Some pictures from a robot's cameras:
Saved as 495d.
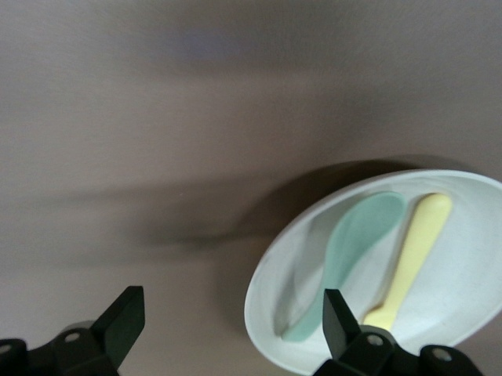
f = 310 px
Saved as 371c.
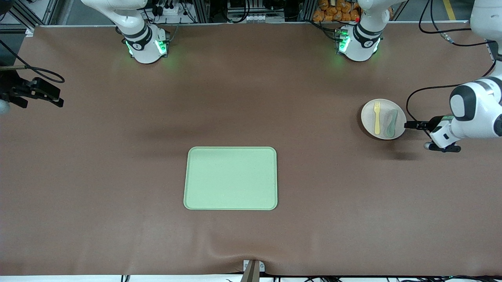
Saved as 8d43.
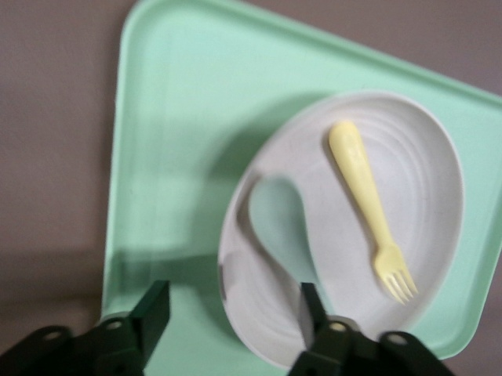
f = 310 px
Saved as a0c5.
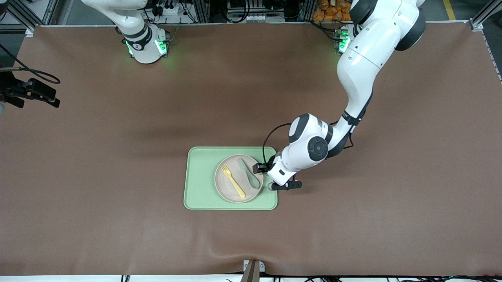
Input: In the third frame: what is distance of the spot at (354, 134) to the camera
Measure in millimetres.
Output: around 196 millimeters
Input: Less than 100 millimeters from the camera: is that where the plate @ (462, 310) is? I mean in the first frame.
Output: no
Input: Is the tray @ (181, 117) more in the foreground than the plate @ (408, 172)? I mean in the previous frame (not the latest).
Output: yes
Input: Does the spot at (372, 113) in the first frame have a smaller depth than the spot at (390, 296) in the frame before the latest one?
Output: yes
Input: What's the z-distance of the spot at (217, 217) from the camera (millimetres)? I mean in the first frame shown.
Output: around 194 millimeters
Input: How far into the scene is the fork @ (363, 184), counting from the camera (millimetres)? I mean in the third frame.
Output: around 208 millimeters
